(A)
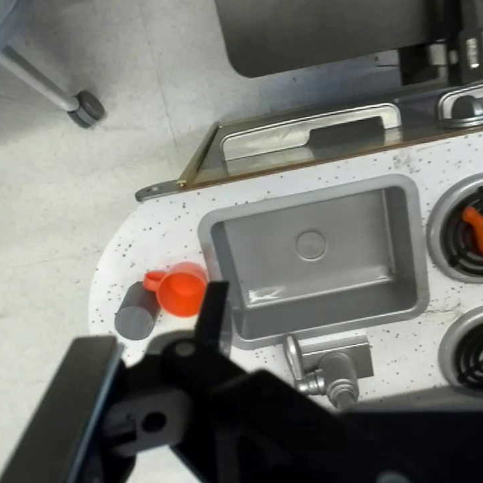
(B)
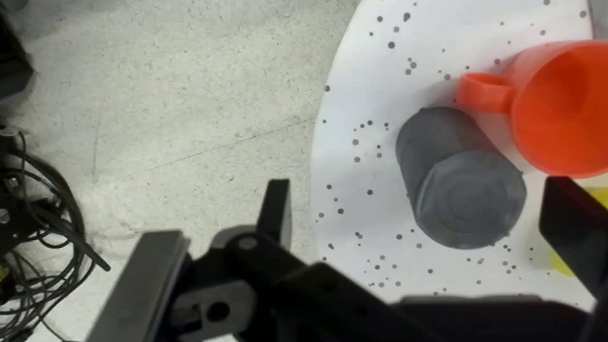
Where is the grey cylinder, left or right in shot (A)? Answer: left
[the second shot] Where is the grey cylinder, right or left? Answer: right
